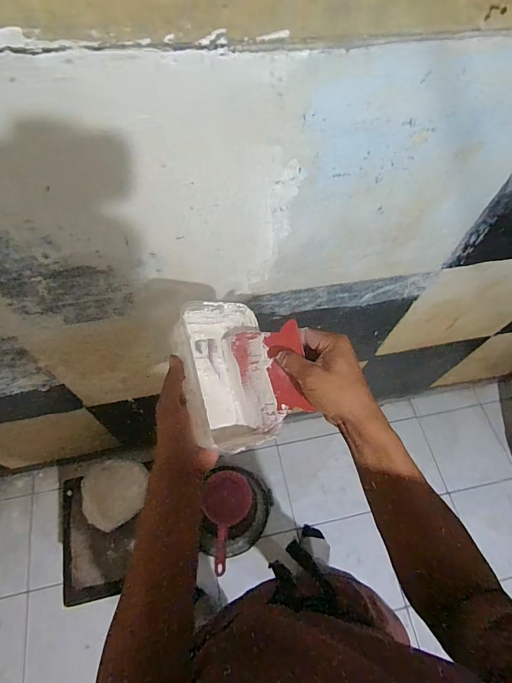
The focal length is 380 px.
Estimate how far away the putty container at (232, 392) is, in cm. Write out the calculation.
Endpoints: (207, 301), (247, 449)
Physical size ≈ 18.2 cm
Size in the image = √((247 - 207)² + (449 - 301)²) = 153 px
Distance from the camera = focal length × physical size / size in the image = 380 × 18.2 / 153 = 45.2 cm
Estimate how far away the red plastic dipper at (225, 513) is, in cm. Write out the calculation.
Endpoints: (223, 470), (223, 575)
Physical size ≈ 28.7 cm
Size in the image = 575 - 470 = 105 px
Distance from the camera = focal length × physical size / size in the image = 380 × 28.7 / 105 = 103.9 cm
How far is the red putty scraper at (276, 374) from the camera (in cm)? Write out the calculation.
Endpoints: (290, 319), (308, 413)
Physical size ≈ 11.4 cm
Size in the image = √((308 - 290)² + (413 - 319)²) = 96 px
Distance from the camera = focal length × physical size / size in the image = 380 × 11.4 / 96 = 45.1 cm
